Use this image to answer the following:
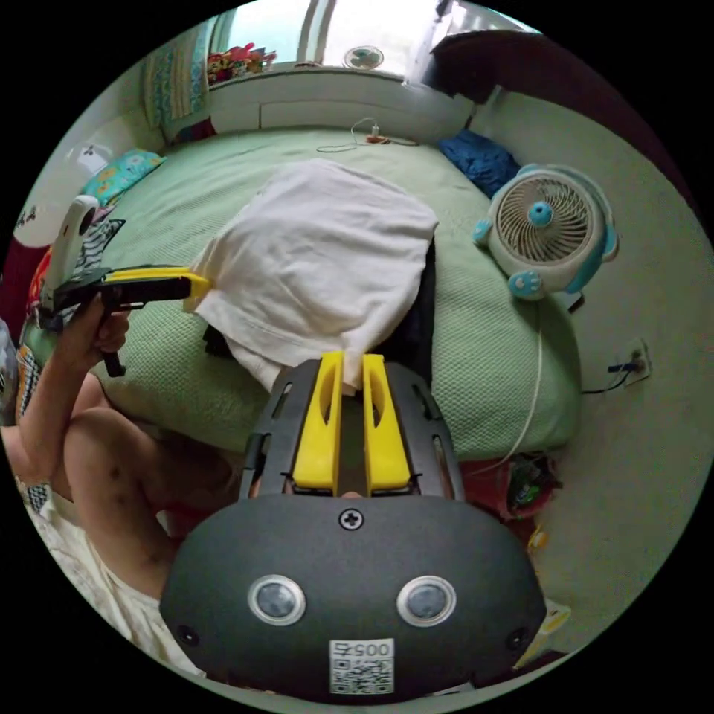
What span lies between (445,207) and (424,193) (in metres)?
0.07

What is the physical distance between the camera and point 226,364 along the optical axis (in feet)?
0.73

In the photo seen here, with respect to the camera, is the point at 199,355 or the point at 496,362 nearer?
the point at 199,355

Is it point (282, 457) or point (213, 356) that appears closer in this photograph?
point (282, 457)

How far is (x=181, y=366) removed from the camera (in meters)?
0.21

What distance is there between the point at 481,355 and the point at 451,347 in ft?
0.17

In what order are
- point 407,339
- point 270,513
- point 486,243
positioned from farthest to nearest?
point 486,243, point 407,339, point 270,513

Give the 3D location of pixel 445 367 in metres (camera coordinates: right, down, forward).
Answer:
(0.118, 0.007, 0.269)

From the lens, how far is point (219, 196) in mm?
336

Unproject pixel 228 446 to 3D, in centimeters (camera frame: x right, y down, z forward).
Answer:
(-17.6, 11.4, 23.5)

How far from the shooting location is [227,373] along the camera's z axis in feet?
0.72

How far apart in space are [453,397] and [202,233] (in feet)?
1.71

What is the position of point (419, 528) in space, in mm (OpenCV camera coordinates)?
(16, 43, 42)

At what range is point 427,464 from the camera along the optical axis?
0.209 ft

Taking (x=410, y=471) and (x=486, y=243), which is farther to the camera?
(x=486, y=243)

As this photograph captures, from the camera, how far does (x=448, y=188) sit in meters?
0.50

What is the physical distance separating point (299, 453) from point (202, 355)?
0.23m

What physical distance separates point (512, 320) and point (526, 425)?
0.608ft

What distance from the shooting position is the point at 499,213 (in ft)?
1.03

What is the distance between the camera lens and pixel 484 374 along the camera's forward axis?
274mm

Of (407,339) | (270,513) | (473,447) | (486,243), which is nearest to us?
(270,513)

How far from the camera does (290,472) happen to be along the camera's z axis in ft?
0.20

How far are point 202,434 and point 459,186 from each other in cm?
97.4
